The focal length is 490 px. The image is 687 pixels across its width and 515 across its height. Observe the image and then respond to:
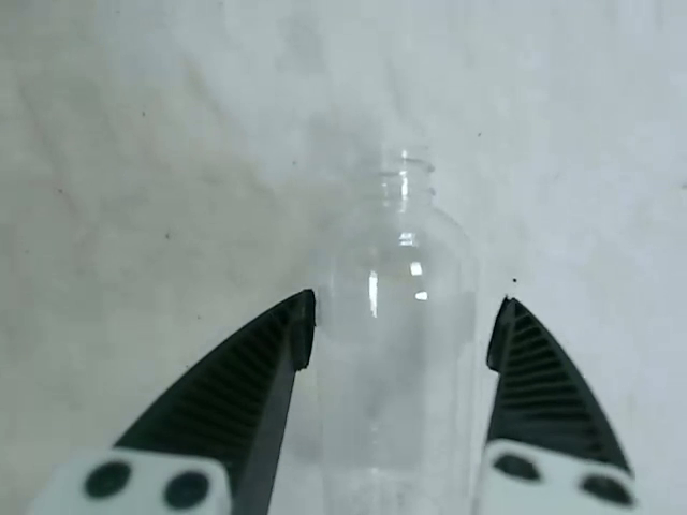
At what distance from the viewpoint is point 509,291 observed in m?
0.150

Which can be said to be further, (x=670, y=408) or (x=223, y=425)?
(x=670, y=408)

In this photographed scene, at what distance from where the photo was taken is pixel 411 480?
161 millimetres

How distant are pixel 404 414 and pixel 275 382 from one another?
0.065 meters

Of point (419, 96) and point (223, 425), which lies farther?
point (419, 96)

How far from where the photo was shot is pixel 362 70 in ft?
0.447

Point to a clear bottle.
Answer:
[396,291]

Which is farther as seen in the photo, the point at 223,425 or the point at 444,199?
the point at 444,199

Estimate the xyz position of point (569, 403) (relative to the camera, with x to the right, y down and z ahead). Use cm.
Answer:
(4.3, 2.8, 9.1)

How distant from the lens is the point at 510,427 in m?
0.085

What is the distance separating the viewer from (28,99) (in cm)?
14.1

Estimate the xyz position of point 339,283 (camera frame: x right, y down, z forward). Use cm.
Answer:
(0.0, 1.0, 14.7)

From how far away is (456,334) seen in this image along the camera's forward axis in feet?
0.489

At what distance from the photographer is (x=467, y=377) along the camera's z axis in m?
0.153

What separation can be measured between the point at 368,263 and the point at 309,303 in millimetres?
24

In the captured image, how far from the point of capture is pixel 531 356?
0.349ft

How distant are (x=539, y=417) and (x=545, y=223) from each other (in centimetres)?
7.3

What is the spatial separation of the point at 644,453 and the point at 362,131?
0.462 ft
